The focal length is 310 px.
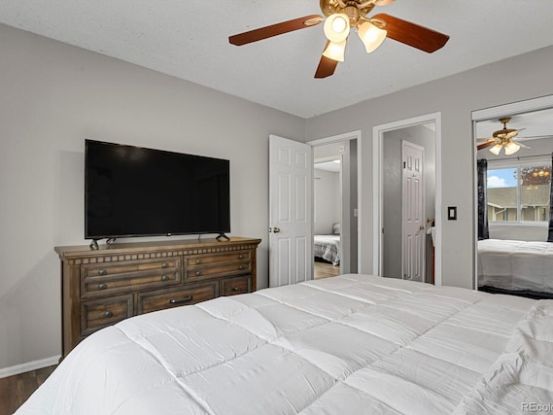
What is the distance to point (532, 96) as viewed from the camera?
264 centimetres

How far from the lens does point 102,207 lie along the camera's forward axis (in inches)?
95.2

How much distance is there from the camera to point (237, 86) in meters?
3.32

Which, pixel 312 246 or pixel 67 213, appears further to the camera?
pixel 312 246

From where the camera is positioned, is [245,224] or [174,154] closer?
[174,154]

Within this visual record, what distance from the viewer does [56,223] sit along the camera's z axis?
2430 millimetres

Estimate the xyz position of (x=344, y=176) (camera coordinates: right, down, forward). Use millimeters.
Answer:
(1061, -487, 4883)

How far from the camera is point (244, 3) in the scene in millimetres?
2009

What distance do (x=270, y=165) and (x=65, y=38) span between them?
2.27 m

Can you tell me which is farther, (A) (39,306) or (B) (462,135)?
(B) (462,135)

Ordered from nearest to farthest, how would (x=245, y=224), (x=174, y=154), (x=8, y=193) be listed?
(x=8, y=193) → (x=174, y=154) → (x=245, y=224)

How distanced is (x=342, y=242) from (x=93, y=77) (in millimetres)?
3731

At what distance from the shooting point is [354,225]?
469cm

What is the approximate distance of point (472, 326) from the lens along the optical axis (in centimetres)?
127

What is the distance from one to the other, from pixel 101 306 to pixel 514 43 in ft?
12.3

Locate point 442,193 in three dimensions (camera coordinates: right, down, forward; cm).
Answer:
(164, -14, 310)

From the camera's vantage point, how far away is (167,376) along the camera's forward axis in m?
0.87

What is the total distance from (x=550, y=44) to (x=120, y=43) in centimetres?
344

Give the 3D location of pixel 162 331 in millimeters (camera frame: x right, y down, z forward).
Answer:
(-435, 476, 1191)

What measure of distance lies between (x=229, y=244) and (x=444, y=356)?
217 cm

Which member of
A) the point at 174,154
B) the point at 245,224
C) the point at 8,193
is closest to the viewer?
the point at 8,193

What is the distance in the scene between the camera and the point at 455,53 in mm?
2673

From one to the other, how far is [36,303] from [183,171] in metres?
1.53
